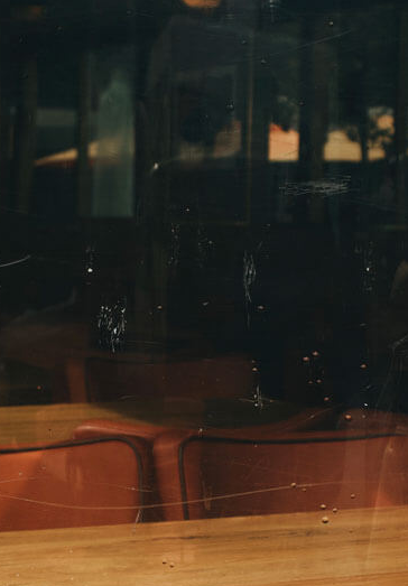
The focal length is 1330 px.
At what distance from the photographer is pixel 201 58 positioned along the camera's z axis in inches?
39.6

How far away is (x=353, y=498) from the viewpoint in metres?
0.92

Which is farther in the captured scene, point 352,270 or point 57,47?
point 57,47

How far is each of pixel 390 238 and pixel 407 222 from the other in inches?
0.7

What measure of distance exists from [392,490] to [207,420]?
0.18 m

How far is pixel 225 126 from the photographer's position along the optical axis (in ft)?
3.22

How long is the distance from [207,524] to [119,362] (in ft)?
0.52

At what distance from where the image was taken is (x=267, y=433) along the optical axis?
3.18ft

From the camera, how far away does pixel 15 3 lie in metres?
1.20

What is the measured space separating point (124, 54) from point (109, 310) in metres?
0.21

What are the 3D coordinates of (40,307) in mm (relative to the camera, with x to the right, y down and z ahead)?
(-146, 13, 1191)

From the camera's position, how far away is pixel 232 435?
1007 millimetres

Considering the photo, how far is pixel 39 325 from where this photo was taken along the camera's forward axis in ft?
3.92

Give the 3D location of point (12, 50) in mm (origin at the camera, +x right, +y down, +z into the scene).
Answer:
(-171, -215, 1202)

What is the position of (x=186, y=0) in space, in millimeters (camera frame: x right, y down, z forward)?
(-14, -219, 1030)

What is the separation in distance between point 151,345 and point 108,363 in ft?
0.25

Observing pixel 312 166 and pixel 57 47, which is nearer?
pixel 312 166

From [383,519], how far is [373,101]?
282mm

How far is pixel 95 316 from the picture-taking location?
113 cm

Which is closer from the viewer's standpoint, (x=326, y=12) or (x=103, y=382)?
(x=326, y=12)

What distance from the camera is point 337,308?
0.93 m
